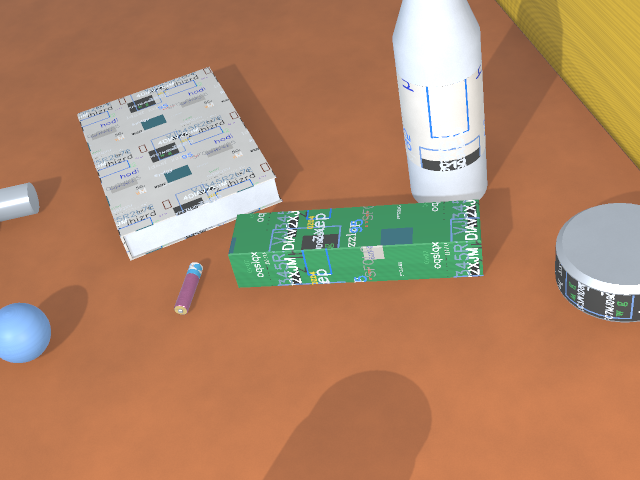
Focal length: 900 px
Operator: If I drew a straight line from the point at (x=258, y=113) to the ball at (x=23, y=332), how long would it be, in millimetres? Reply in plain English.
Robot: The real-world distance between the point at (x=258, y=113) and the ball at (x=23, y=332) is approximately 310mm.
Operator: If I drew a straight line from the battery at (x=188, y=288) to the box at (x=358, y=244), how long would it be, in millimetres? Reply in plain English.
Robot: The real-world distance between the battery at (x=188, y=288) and the box at (x=358, y=244) is approximately 132mm.
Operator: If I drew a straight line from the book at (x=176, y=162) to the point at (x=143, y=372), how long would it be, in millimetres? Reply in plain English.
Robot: The real-world distance between the book at (x=176, y=162) and the point at (x=143, y=372) is approximately 200mm.
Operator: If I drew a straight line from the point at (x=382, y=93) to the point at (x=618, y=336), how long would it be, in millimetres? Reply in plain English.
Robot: The real-world distance between the point at (x=382, y=93) and the point at (x=618, y=336) is approximately 336mm.
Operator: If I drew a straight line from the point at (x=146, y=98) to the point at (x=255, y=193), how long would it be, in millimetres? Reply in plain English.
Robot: The real-world distance between the point at (x=146, y=98) and the point at (x=255, y=193) is approximately 179mm.
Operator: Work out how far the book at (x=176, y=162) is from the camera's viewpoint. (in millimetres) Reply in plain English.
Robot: The image puts the book at (x=176, y=162) at a depth of 750mm.
